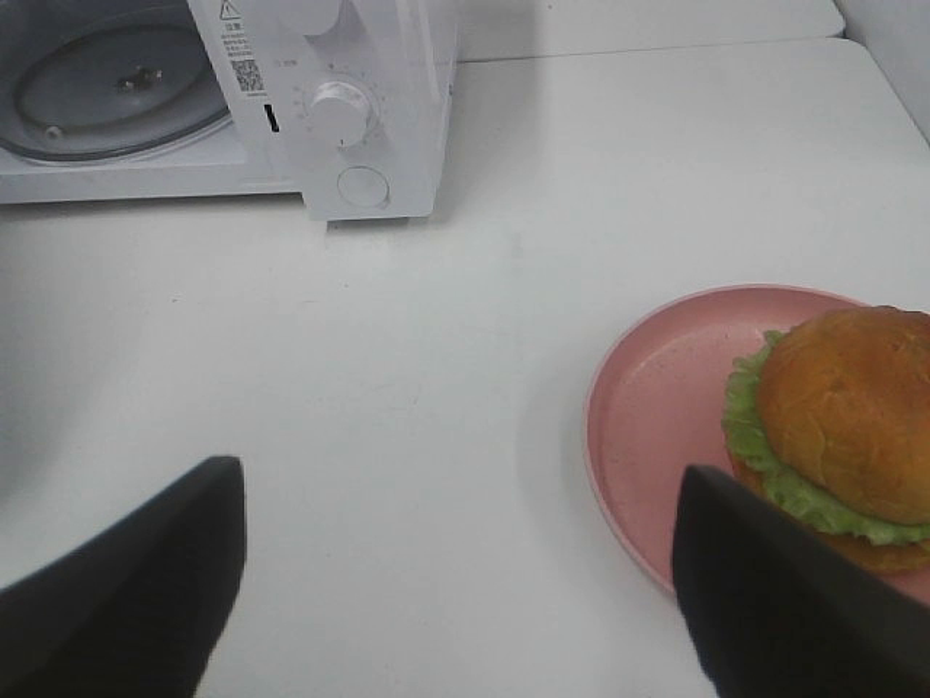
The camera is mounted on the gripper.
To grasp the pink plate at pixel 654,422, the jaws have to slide right.
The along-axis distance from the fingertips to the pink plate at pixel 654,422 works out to two hundred forty-six millimetres.
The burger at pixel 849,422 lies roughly two hundred twenty-nine millimetres from the fingertips.
